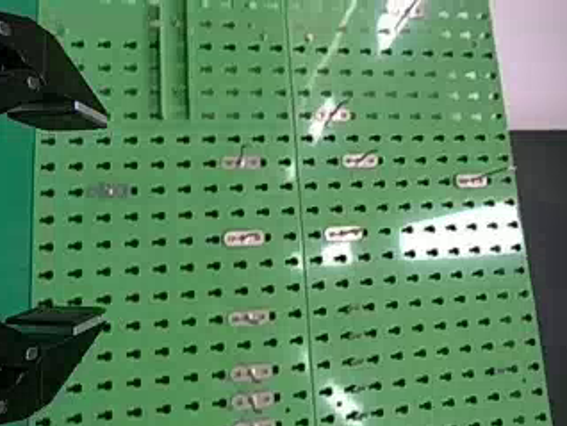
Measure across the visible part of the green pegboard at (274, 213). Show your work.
True span ≈ 108.3 cm
Edge pixels: (36, 213), (516, 213)
Span in pixels = 516 − 36 = 480 px
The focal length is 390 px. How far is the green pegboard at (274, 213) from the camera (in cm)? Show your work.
Distance = focal length × true span ÷ span in pixels = 390 × 108.3 ÷ 480 = 88.0 cm
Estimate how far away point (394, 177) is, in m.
0.899
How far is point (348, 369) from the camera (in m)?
0.821
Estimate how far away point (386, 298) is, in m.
0.852
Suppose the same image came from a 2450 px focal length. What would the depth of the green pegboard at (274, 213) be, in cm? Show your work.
Distance = focal length × true span ÷ span in pixels = 2450 × 108.3 ÷ 480 = 552.8 cm
